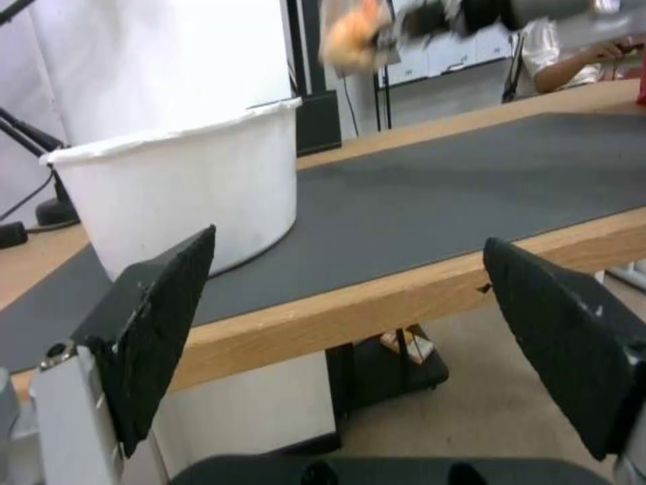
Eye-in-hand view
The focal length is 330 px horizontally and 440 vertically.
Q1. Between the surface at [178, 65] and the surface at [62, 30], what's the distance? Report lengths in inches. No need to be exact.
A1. 10 inches

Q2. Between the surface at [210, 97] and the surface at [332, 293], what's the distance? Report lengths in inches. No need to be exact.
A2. 27 inches

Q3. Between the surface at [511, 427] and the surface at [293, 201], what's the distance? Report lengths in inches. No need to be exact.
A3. 42 inches

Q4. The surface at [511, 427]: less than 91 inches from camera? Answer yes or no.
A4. Yes

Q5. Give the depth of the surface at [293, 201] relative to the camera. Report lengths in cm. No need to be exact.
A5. 34 centimetres

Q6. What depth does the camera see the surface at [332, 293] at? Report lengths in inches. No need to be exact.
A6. 9 inches

